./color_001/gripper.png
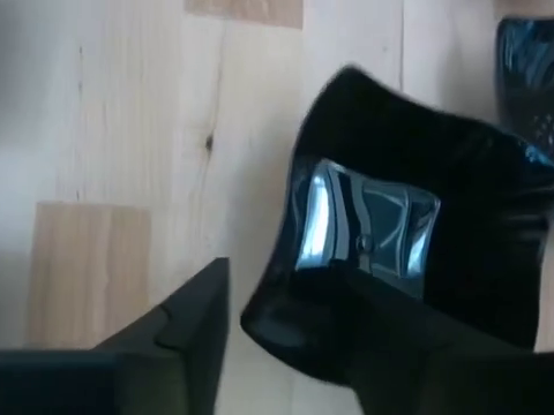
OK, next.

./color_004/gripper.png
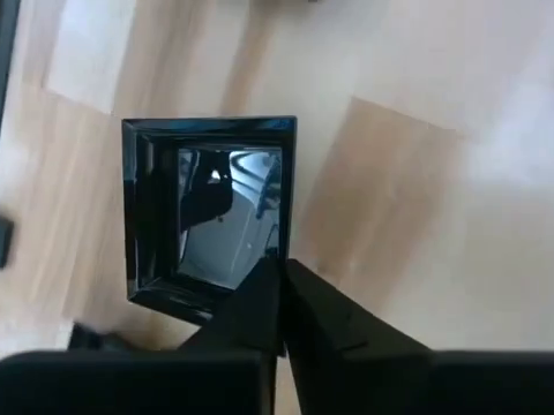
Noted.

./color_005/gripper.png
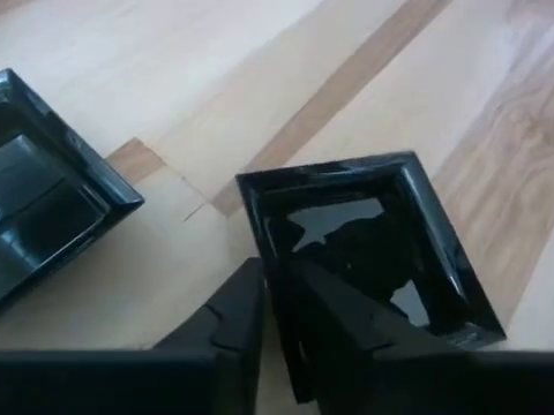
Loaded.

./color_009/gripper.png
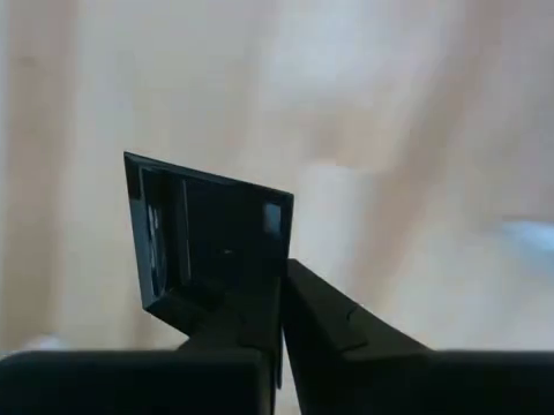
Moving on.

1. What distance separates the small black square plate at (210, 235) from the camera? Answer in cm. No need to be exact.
Around 11 centimeters
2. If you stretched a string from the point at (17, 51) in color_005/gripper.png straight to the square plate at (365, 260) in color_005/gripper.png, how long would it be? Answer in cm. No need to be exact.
Around 14 centimeters
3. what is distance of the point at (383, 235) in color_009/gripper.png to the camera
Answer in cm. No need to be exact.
Around 23 centimeters
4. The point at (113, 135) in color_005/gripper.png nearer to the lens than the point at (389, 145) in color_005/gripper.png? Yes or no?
Yes
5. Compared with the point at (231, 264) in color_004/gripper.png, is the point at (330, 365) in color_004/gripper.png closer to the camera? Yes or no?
Yes
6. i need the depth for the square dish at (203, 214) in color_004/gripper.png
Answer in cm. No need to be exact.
Around 13 centimeters
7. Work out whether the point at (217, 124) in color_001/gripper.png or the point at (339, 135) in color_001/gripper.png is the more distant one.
The point at (217, 124) in color_001/gripper.png
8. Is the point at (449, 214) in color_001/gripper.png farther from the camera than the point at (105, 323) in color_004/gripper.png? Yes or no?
No
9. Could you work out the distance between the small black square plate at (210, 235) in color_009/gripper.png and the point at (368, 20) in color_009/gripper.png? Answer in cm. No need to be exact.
Around 14 centimeters
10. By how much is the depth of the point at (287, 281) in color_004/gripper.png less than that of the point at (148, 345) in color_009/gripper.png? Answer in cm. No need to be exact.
16 centimeters
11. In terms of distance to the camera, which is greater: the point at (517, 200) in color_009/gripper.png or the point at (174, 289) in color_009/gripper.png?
The point at (517, 200) in color_009/gripper.png
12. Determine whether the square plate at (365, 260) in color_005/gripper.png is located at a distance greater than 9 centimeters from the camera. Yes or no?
Yes
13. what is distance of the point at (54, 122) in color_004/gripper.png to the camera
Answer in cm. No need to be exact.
Around 15 centimeters
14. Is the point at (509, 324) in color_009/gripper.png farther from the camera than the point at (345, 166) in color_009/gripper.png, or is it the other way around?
The point at (509, 324) in color_009/gripper.png
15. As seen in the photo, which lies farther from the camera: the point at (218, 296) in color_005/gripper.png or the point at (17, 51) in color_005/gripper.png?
The point at (17, 51) in color_005/gripper.png
